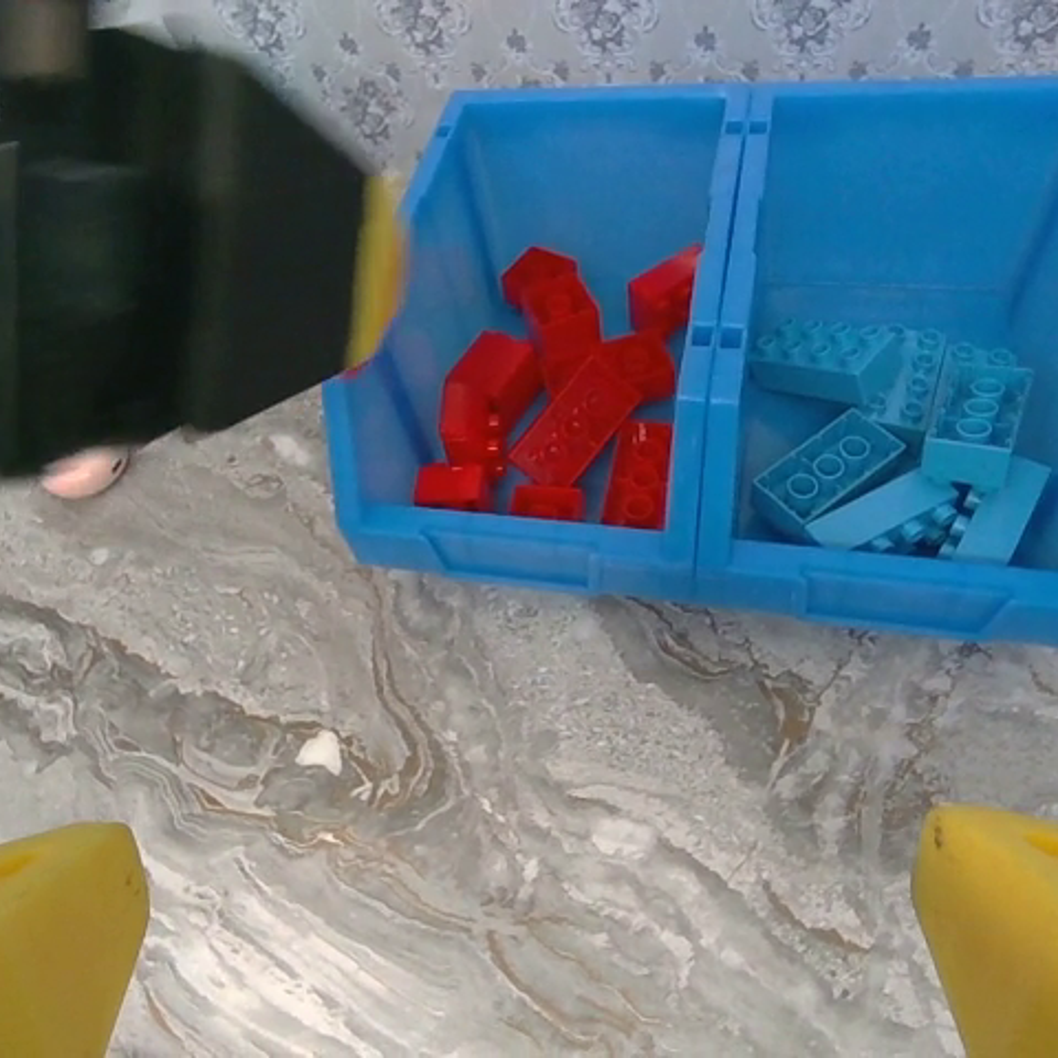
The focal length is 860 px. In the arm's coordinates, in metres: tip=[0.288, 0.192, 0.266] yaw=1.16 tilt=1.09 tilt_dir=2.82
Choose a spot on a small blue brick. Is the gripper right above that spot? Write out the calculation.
Small blue brick: pixel (851, 452)
Spot straight below the gripper: below the image
Gap right in the image ≈ 0.117 m
Gap up in the image ≈ 0.234 m
Image right, in the arm's axes = (cos(yaw), sin(yaw)) = (cos(1.16), sin(1.16)) = (0.399, 0.917)
Image up, in the arm's axes = (-sin(yaw), cos(yaw)) = (-0.917, 0.399)
Move = gap right * image right + gap up * image up = 0.117 * (0.399, 0.917) + 0.234 * (-0.917, 0.399) = (-0.168, 0.201) m
New position = tip + move = (0.288, 0.192) + (-0.168, 0.201) = (0.120, 0.393) m
Distance to move = sqrt((-0.168)^2 + 0.201^2) = 0.262 m
Lined up (within 0.02 m)? 0.262 >= 0.02, so no
